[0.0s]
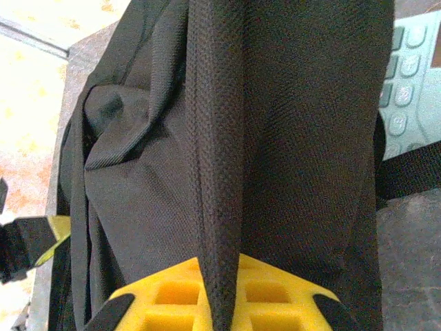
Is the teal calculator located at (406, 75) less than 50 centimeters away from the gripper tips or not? Yes.
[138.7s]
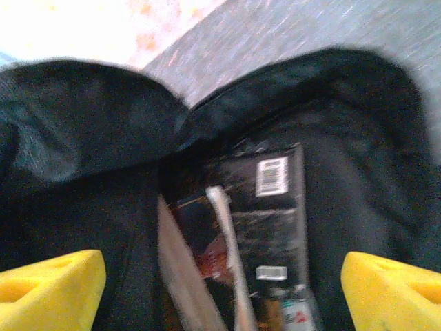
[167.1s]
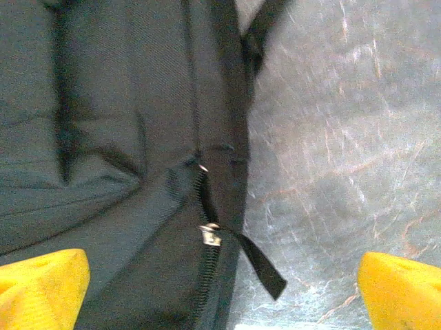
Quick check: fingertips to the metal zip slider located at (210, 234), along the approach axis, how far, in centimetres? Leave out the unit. 4.7
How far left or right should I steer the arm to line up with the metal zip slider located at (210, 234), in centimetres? left: 0.7
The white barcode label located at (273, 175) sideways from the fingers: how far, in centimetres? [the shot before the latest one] right: 5.0
